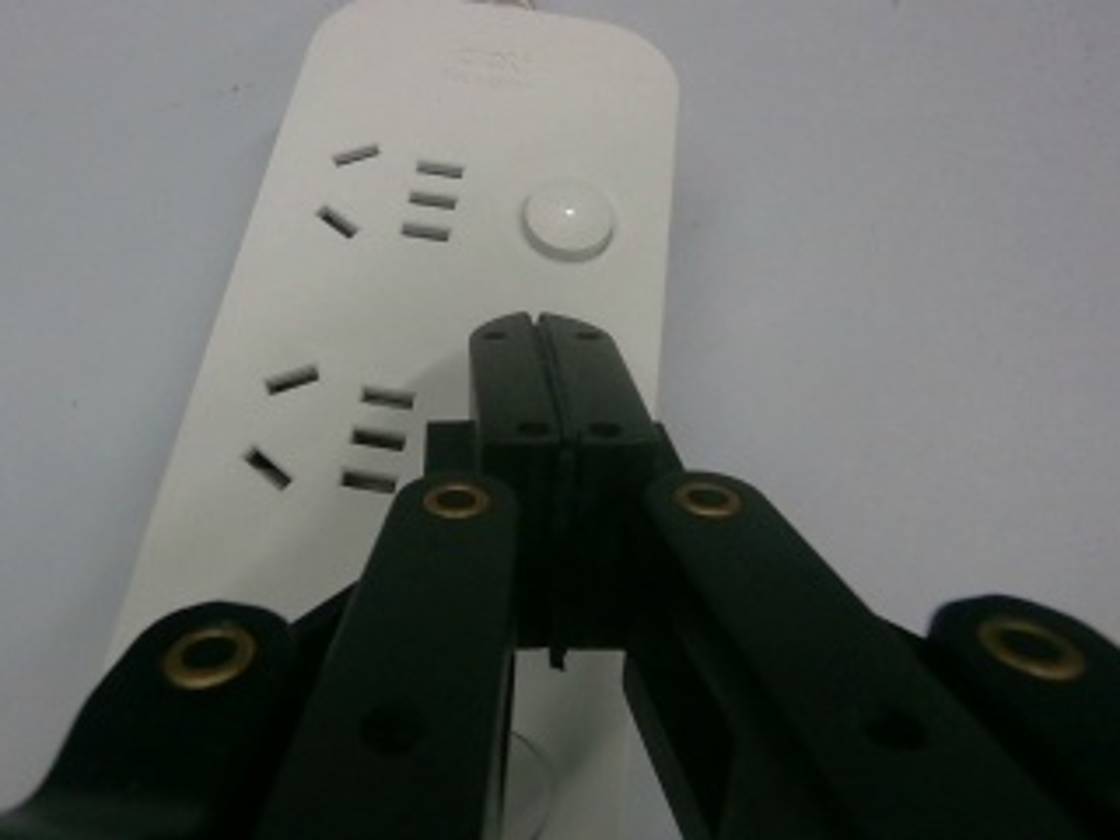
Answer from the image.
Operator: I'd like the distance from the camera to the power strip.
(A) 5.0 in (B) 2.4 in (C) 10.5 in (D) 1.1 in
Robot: A
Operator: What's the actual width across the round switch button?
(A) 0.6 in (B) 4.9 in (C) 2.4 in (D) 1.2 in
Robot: A
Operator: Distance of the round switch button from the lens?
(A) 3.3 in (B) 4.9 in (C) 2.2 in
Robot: B
